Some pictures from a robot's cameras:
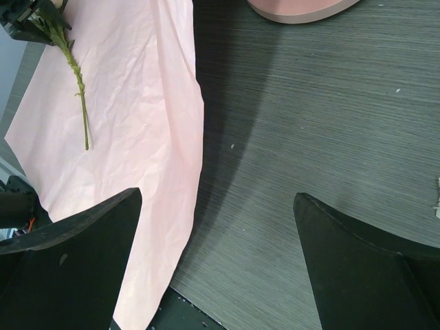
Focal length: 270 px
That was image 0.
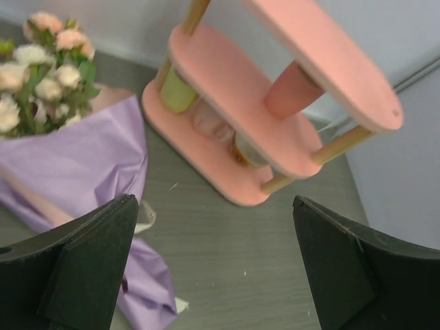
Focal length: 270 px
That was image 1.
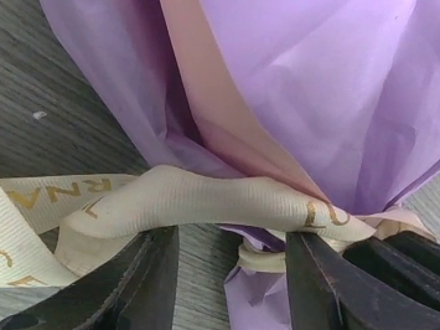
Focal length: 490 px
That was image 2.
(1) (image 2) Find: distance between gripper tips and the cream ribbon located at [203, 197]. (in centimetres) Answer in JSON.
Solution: {"result_cm": 3.4}
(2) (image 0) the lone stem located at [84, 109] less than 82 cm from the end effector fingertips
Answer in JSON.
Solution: {"result": true}
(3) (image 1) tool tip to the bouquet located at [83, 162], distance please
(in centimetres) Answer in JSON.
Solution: {"result_cm": 34.3}
